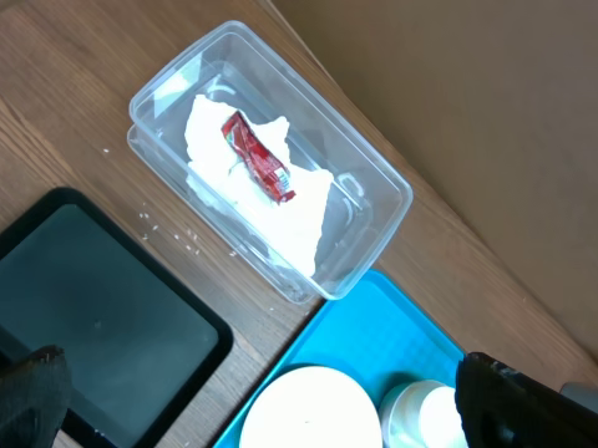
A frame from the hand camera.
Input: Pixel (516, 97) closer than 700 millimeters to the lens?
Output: Yes.
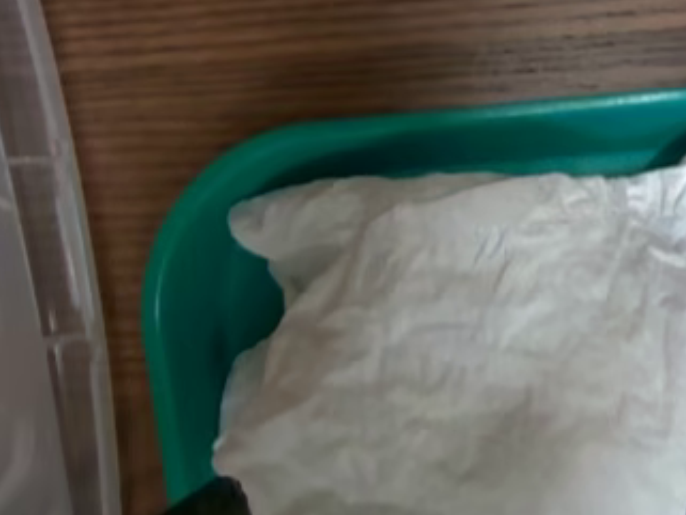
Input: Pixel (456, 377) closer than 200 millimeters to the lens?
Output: Yes.
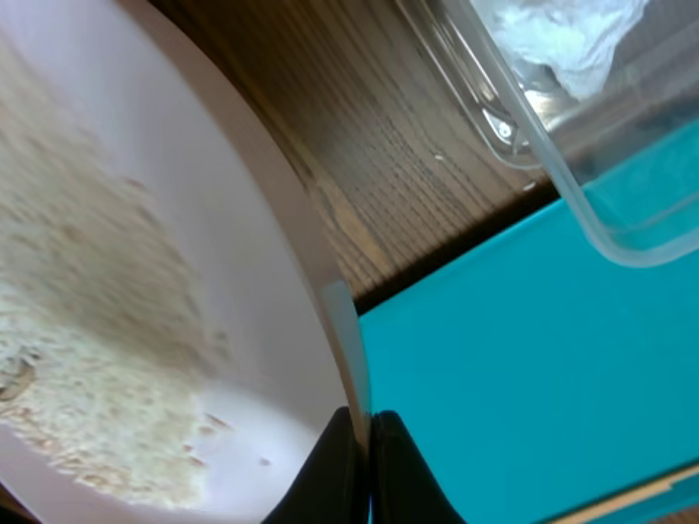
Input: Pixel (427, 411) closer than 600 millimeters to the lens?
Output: Yes.
